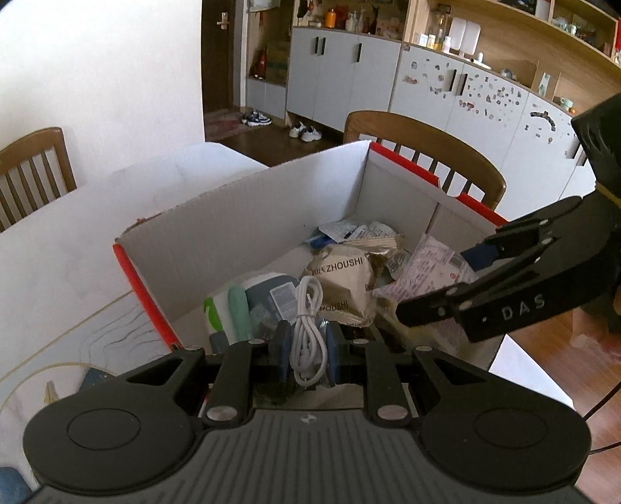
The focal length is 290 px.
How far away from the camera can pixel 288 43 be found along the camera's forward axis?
1994 millimetres

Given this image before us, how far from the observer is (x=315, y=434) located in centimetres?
5.3

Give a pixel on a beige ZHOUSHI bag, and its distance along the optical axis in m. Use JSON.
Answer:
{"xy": [345, 271], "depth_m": 0.244}

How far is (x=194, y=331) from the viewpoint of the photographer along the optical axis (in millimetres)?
240

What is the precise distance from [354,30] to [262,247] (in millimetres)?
2316

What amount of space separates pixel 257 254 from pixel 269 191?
6.7 centimetres

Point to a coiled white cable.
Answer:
[308,321]

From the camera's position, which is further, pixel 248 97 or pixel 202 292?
pixel 248 97

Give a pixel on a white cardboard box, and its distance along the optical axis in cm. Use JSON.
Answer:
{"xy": [240, 217], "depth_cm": 23.9}

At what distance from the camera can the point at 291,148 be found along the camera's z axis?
224.6cm

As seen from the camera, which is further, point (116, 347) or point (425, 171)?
point (425, 171)

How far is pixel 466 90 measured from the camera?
1287mm

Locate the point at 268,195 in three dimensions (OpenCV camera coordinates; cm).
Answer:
(-3.4, -5.5, 24.9)

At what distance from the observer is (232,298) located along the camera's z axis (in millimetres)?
221

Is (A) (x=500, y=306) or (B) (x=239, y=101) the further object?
(B) (x=239, y=101)

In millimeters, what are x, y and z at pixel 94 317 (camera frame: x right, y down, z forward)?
(-218, 61, 234)

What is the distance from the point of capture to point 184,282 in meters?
0.23

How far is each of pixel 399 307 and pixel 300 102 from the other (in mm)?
2461

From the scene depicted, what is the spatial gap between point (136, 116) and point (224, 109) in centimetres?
212.7

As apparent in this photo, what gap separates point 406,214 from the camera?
318 mm
